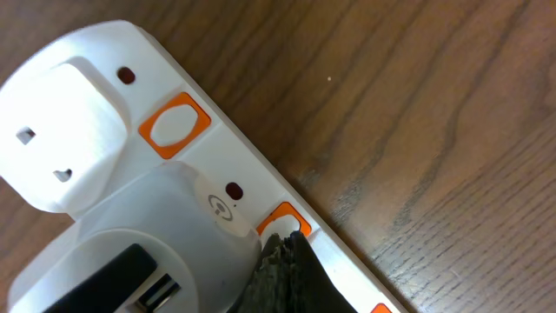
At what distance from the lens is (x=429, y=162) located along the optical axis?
0.120m

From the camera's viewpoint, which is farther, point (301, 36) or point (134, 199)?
point (301, 36)

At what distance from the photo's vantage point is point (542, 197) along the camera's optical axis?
4.67 inches

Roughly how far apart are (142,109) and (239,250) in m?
0.059

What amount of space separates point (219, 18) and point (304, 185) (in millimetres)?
79

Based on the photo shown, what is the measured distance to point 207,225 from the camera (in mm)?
72

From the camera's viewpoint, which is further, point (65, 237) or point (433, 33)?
point (433, 33)

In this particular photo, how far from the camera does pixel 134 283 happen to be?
61mm

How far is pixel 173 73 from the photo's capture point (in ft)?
0.332

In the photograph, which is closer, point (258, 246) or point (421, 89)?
point (258, 246)

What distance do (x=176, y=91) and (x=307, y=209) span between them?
6.5 centimetres

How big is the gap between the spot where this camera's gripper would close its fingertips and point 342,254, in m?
0.029

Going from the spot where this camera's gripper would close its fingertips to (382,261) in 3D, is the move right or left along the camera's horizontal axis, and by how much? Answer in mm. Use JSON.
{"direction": "right", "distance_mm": 48}

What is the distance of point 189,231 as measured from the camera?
0.229 feet

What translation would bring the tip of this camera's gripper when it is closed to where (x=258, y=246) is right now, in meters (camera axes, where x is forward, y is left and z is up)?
(-0.011, 0.005, 0.008)

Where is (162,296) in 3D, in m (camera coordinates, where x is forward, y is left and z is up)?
(0.070, 0.028, -0.035)

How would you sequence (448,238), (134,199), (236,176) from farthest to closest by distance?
(448,238)
(236,176)
(134,199)

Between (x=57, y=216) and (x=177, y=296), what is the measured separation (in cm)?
9.9

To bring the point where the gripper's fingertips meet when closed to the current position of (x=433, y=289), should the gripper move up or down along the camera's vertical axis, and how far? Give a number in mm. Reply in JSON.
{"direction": "down", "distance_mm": 26}

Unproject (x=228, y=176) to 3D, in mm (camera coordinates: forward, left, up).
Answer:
(101, 17, -8)

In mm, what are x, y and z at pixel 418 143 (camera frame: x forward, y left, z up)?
(119, -61, 5)

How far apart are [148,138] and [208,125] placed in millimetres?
21

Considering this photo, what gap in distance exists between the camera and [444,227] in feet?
0.402

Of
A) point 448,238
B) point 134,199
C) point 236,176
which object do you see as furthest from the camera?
point 448,238

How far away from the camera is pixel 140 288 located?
0.069 metres

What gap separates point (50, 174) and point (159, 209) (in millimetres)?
56

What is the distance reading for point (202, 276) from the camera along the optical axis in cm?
6.9
